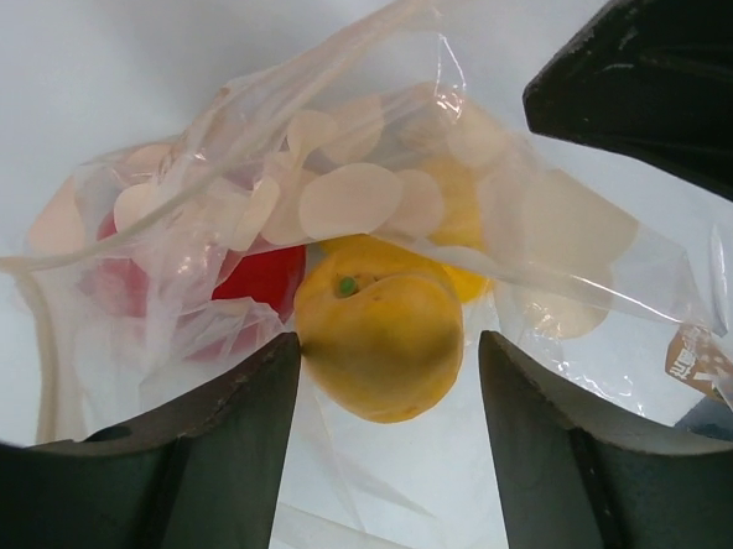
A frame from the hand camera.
Which side of the yellow fruit at (384, 345), right or left in the image, would need padding to protect it from a sideways knock against the red fruit at (260, 277)?
[A] left [B] right
A
On which side of the red fruit at (260, 277), right or left as the camera sees it, should a brace go so it doesn't tip when the gripper pulls it sideways?
[A] left [B] right
B
